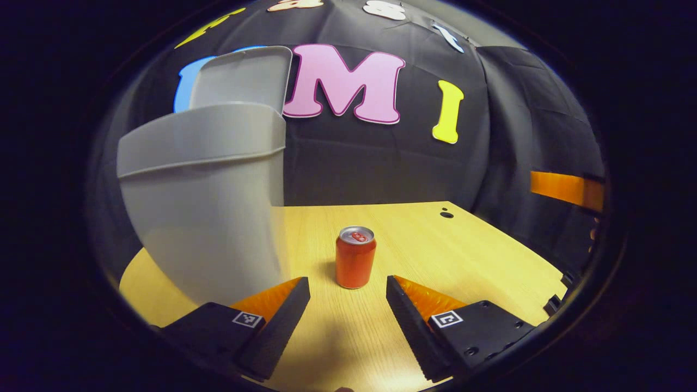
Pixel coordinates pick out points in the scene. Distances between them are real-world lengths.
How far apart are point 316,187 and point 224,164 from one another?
0.48 m

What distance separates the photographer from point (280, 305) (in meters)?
0.09

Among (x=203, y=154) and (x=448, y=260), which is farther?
(x=448, y=260)

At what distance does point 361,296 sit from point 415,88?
671mm

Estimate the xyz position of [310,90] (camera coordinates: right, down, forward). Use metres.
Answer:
(-0.109, -0.355, 0.391)

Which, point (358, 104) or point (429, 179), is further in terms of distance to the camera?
point (429, 179)

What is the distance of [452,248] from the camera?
403mm

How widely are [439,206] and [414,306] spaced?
70.6 centimetres

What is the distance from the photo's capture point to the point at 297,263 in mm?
333

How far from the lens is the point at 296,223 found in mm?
498

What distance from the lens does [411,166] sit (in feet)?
1.95

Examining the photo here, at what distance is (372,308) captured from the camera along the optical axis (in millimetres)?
233

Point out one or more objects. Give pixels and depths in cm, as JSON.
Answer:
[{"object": "grey desktop bin", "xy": [201, 201], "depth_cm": 9.5}, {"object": "red pop can", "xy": [355, 257], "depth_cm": 24.7}, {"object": "wooden desktop", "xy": [446, 256], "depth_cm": 37.2}]

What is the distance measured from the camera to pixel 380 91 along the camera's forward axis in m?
0.43

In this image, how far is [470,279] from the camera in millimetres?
281

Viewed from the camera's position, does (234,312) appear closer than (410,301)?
Yes

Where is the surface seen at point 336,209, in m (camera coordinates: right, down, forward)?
(-0.041, 0.033, 0.608)

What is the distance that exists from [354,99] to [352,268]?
49.3 centimetres
